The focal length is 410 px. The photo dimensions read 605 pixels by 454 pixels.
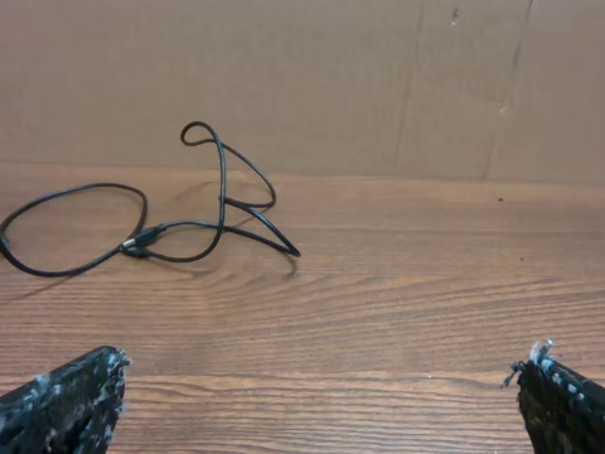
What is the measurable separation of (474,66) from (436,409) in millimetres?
470

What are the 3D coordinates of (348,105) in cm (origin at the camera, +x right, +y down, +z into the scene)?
(6.6, -17.3, 58.1)

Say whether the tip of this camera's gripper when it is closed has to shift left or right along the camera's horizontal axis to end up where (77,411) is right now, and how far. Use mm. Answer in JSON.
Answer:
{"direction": "left", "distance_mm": 48}

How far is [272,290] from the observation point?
15.17 inches

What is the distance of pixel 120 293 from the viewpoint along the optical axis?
1.234ft

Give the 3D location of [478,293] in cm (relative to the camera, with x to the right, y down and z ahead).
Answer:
(17.2, 6.5, 39.0)

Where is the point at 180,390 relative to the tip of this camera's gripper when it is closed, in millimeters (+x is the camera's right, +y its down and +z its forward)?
(-89, 80, 194)

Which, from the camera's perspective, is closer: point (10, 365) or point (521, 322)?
point (10, 365)

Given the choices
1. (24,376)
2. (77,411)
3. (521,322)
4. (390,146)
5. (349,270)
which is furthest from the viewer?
(390,146)

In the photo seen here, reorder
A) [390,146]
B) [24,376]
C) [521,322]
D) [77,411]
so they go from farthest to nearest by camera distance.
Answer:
[390,146] → [521,322] → [24,376] → [77,411]

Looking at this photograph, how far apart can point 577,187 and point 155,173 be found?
0.653m

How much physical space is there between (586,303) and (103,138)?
63.8cm

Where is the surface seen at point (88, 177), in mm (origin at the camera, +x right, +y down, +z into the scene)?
(-296, -69, 586)

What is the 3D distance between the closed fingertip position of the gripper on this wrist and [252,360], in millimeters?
232

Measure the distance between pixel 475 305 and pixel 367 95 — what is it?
0.336 metres

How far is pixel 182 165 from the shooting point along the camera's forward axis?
624 mm

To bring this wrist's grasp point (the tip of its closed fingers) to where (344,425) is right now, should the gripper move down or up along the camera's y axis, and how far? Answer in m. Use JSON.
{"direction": "down", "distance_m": 0.097}

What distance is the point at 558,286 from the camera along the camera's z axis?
0.402 metres

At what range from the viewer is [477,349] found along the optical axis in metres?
0.326

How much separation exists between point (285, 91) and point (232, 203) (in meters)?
0.196

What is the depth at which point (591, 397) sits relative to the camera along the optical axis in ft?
0.226

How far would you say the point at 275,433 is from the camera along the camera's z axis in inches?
10.32

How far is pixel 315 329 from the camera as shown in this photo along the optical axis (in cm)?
34.2

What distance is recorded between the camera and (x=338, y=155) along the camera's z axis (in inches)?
24.25

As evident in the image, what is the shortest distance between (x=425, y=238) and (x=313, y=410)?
264 millimetres

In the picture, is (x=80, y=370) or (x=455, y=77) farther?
(x=455, y=77)

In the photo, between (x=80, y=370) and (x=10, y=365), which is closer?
(x=80, y=370)
